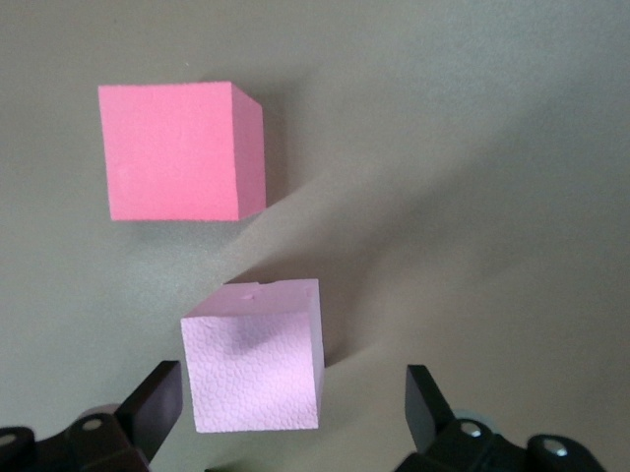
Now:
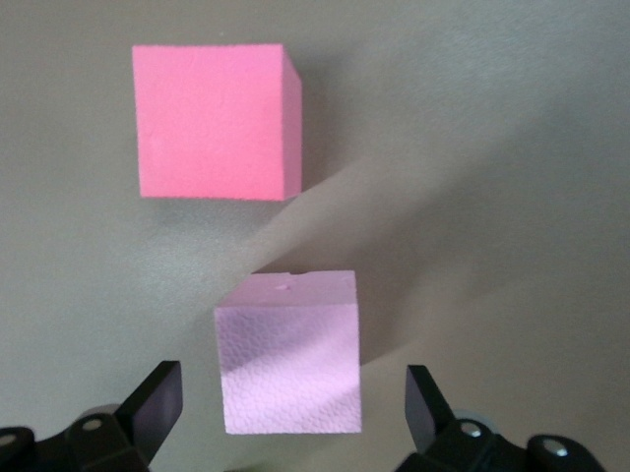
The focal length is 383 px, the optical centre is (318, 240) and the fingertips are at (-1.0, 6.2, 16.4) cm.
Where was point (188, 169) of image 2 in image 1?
[152, 195]
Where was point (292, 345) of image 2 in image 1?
[252, 351]
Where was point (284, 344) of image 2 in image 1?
[245, 350]
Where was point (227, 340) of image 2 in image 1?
[193, 348]
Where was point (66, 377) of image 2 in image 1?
[57, 384]
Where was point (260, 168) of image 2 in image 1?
[216, 193]
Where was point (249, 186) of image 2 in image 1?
[207, 209]
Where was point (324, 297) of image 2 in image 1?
[281, 306]
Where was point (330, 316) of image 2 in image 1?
[284, 323]
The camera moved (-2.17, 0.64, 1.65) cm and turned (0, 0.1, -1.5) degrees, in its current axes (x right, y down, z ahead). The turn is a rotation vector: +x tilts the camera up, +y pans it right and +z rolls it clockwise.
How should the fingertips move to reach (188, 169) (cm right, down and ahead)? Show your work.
In image 1: (152, 195)
Lens distortion: small
With the camera's turn undone = (152, 195) rotated by (0, -0.1, 1.5) degrees = (152, 191)
Disparity in x = 152 - 188 = -36 px
Pixels from centre = 152 - 318 = -166 px
Depth = (focal length * move right - pixels from centre * move ahead) / disparity = (383 * (-2.17) - (-166) * 1.65) / (-36) = (-831.11 - (-273.9)) / (-36) = -557.21 / (-36) = 15.5 cm
Right of the camera = (x - centre x) * depth / focal length = (188 - 318) * 15.5 / 383 = -5.3 cm
Down from the camera = (y - centre y) * depth / focal length = (169 - 240) * 15.5 / 383 = -2.9 cm
Offset = (right, down, depth) - fingertips = (-5.3, -2.9, 15.5) - (-1.0, 6.2, 16.4) = (-4.3, -9.1, -0.9) cm
Between the fingers? no
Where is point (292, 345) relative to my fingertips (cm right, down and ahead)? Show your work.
In image 1: (252, 351)
Lens distortion: small
With the camera's turn undone = (252, 351) rotated by (0, -0.1, 1.5) degrees = (248, 349)
Disparity in x = 248 - 292 = -44 px
Pixels from centre = 248 - 318 = -70 px
Depth = (focal length * move right - pixels from centre * move ahead) / disparity = (383 * (-2.17) - (-70) * 1.65) / (-44) = (-831.11 - (-115.5)) / (-44) = -715.61 / (-44) = 16.3 cm
Right of the camera = (x - centre x) * depth / focal length = (292 - 318) * 16.3 / 383 = -1.1 cm
Down from the camera = (y - centre y) * depth / focal length = (345 - 240) * 16.3 / 383 = 4.5 cm
Offset = (right, down, depth) - fingertips = (-1.1, 4.5, 16.3) - (-1.0, 6.2, 16.4) = (-0.1, -1.7, -0.1) cm
Between the fingers? maybe
